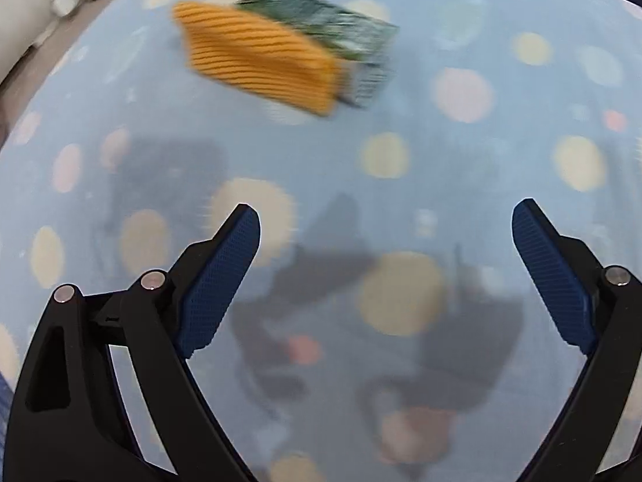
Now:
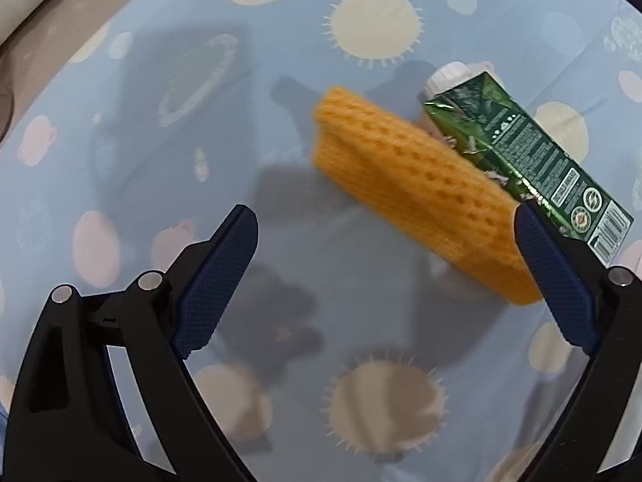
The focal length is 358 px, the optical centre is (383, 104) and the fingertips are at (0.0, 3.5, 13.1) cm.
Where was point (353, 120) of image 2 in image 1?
[198, 16]
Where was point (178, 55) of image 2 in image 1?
[115, 46]
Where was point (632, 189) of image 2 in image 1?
[434, 36]
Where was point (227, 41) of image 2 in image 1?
[143, 30]
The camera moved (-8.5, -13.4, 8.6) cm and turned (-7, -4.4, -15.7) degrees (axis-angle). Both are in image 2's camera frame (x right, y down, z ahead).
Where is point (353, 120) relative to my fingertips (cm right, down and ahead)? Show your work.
Same point in image 1: (198, 16)
Lens distortion: too large to triangulate
Depth by eye ≈ 13.6 cm
Right of the camera = (x − centre x) × depth / focal length = (353 − 383) × 13.6 / 358 = -1.1 cm
Down from the camera = (y − centre y) × depth / focal length = (120 − 104) × 13.6 / 358 = 0.6 cm
Offset = (right, down, depth) − fingertips = (-1.1, 0.6, 13.6) − (0.0, 3.5, 13.1) = (-1.1, -2.9, 0.5) cm
Is that point where the fingertips would close? no
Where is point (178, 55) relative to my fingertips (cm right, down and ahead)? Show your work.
Same point in image 1: (115, 46)
Lens distortion: too large to triangulate
Depth by eye ≈ 21.3 cm
Right of the camera ≈ -13.9 cm
Down from the camera ≈ -3.3 cm
Offset = (right, down, depth) − fingertips = (-13.9, -3.3, 21.3) − (0.0, 3.5, 13.1) = (-13.9, -6.8, 8.2) cm
Is that point where the fingertips would close? no
